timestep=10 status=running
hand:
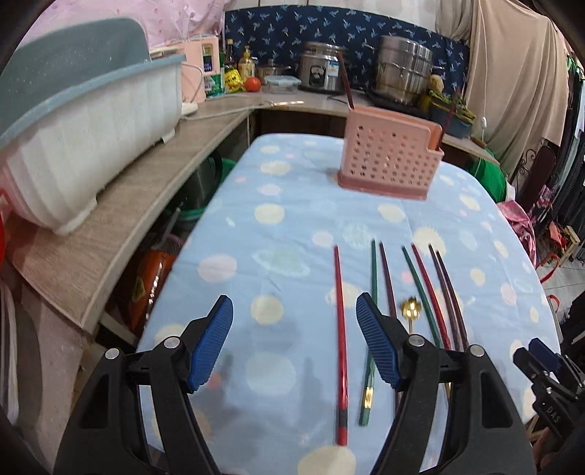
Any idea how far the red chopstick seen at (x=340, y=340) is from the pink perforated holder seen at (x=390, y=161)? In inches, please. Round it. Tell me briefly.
It's about 12 inches.

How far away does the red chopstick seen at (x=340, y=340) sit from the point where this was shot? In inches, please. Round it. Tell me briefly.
The depth is 8 inches.

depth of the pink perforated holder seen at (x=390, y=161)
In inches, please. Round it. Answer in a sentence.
The pink perforated holder seen at (x=390, y=161) sits about 14 inches away.

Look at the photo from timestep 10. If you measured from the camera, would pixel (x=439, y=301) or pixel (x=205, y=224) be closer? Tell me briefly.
Pixel (x=439, y=301) is in front.

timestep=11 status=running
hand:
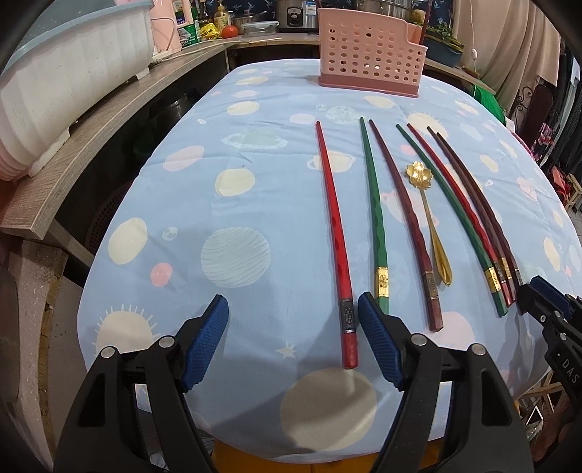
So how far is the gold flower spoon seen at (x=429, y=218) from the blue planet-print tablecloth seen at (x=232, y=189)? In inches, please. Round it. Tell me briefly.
That's roughly 6 inches.

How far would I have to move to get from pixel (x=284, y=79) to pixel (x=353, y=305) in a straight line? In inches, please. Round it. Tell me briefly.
About 15 inches, straight-line.

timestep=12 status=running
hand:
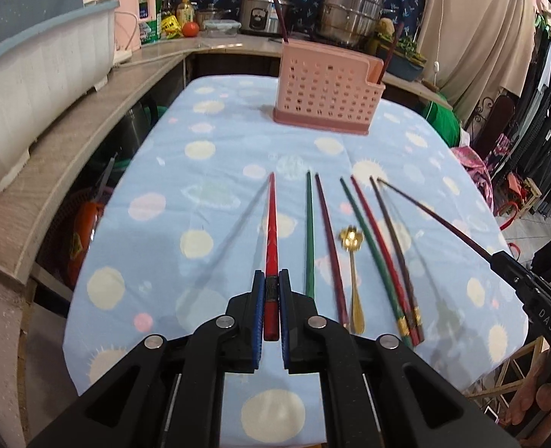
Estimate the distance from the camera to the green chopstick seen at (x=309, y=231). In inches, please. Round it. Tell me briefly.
Its depth is about 10 inches.

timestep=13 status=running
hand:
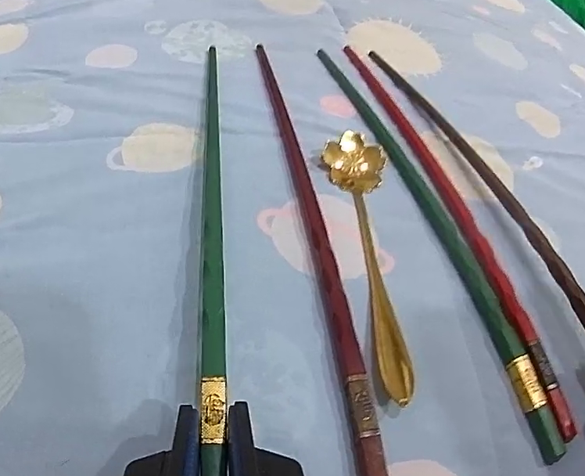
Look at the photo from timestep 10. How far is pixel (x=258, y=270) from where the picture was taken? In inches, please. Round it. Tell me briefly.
I'd estimate 10 inches.

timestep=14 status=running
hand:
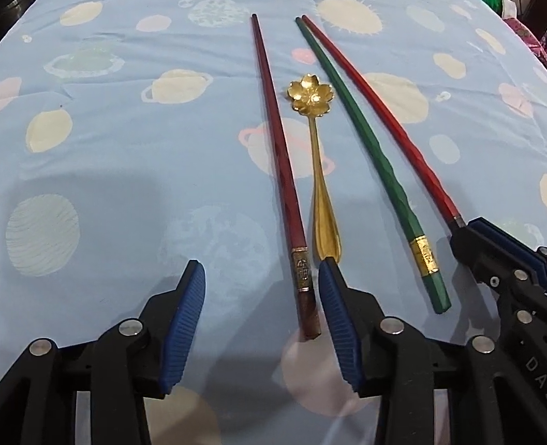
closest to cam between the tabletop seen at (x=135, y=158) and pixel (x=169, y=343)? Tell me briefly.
It's pixel (x=169, y=343).

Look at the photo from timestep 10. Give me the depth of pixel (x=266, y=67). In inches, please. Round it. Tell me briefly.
Pixel (x=266, y=67) sits about 36 inches away.

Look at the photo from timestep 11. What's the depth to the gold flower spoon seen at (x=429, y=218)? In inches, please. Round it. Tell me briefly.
It's about 6 inches away.

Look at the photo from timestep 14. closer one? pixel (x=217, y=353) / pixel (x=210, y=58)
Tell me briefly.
Should be pixel (x=217, y=353).

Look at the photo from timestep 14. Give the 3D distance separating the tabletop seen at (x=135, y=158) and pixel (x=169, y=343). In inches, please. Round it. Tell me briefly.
Around 4 inches.

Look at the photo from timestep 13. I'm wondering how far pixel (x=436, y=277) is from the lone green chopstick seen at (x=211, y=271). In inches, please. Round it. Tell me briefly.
About 3 inches, straight-line.

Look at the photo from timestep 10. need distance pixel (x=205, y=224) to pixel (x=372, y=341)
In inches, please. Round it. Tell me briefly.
I get 11 inches.

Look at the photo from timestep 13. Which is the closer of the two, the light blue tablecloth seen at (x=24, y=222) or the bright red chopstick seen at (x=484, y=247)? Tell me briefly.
The light blue tablecloth is nearer.

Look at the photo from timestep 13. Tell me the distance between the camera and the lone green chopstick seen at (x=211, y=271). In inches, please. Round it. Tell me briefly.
6 inches or so.

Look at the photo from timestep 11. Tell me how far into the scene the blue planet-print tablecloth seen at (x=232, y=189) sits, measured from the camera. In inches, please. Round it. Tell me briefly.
It's about 7 inches away.

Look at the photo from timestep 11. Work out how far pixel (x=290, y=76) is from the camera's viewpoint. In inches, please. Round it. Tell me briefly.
It's 14 inches away.

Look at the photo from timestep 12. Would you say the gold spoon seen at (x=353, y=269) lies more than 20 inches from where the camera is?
nope

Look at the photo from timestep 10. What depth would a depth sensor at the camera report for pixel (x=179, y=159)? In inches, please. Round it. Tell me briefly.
Roughly 13 inches.

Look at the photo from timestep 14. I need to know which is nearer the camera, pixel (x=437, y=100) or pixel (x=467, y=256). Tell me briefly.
Pixel (x=467, y=256) is nearer.

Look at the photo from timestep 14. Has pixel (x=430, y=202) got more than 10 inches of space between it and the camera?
nope

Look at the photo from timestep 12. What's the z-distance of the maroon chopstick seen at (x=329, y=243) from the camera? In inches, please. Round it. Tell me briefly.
It's about 10 inches away.

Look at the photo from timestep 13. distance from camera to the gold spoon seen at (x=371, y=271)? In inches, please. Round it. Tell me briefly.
Roughly 7 inches from the viewpoint.

